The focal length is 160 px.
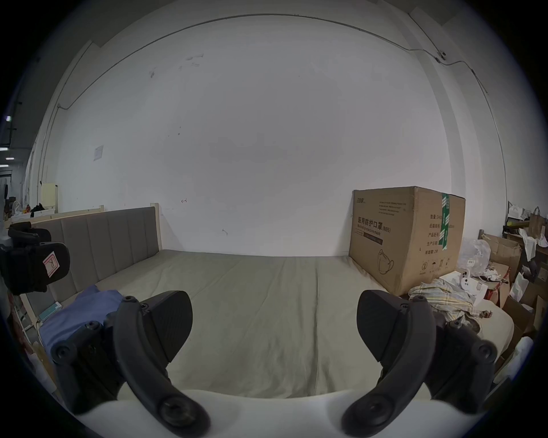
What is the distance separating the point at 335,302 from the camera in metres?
0.571

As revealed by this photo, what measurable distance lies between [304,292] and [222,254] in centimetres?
68.9

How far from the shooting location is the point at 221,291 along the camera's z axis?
64.3 centimetres

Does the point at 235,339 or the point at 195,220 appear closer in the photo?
the point at 235,339

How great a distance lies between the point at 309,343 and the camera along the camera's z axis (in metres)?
0.372

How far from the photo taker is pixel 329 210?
3.628 ft

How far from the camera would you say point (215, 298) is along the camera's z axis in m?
0.582

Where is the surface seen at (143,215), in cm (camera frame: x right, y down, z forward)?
(-92.7, -2.8, 91.6)

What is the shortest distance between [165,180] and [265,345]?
1273mm

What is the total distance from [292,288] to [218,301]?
1.076ft

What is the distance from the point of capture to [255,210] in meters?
1.105

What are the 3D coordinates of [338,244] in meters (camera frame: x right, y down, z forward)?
(0.479, 0.190, 1.137)

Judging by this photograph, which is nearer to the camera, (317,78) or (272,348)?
(272,348)

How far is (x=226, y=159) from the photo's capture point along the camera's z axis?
105.8 cm

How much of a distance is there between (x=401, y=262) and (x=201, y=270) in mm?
1022

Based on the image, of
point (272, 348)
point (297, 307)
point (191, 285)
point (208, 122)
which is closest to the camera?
point (272, 348)

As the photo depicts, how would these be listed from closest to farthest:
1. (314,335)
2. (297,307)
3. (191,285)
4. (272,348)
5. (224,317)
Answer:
1. (272,348)
2. (314,335)
3. (224,317)
4. (297,307)
5. (191,285)

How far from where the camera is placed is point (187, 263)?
0.902 metres

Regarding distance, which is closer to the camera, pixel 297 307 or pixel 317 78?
pixel 297 307

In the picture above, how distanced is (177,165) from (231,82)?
794 mm

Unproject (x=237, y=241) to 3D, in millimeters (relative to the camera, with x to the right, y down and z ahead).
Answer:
(-257, 159, 1131)

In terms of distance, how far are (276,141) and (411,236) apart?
982mm

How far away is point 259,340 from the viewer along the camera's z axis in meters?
0.387
